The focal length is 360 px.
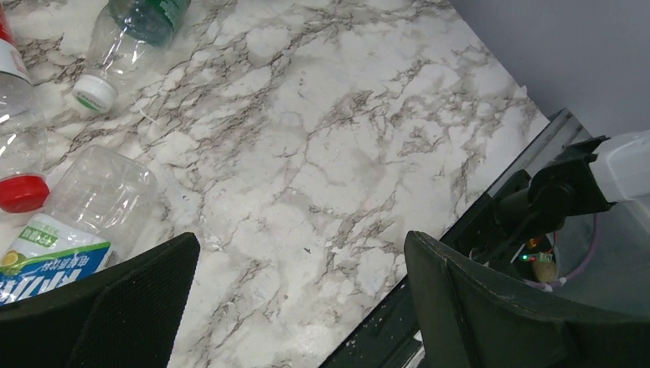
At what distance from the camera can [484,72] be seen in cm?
62.9

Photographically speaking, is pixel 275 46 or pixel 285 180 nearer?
pixel 285 180

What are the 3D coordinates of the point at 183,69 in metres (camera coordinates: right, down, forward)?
(-0.159, -0.128, 0.406)

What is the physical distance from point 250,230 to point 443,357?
11.10 inches

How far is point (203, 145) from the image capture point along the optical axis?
1.252ft

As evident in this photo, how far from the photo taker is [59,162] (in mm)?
323

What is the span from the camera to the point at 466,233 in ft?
1.540

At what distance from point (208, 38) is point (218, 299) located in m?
0.303

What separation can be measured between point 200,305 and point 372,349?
178mm

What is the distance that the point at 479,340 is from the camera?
8.5 centimetres

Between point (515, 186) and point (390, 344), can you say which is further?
point (515, 186)

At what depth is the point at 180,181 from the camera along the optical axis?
358 millimetres

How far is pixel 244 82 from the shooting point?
1.415 feet

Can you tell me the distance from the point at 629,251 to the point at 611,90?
26.6cm

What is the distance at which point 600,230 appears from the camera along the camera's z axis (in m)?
0.583

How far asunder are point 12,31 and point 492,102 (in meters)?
0.634

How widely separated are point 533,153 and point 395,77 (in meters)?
0.265

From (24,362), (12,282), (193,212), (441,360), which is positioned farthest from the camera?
(193,212)

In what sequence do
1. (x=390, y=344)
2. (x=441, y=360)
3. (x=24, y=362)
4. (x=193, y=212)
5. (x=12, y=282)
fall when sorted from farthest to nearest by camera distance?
(x=390, y=344) → (x=193, y=212) → (x=12, y=282) → (x=441, y=360) → (x=24, y=362)

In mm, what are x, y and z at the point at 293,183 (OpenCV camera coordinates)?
(-35, -1, 406)

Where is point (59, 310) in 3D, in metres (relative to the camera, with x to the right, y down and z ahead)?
(-0.053, 0.025, 0.070)

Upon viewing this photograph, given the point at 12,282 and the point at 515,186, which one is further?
the point at 515,186

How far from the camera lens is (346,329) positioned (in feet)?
1.198
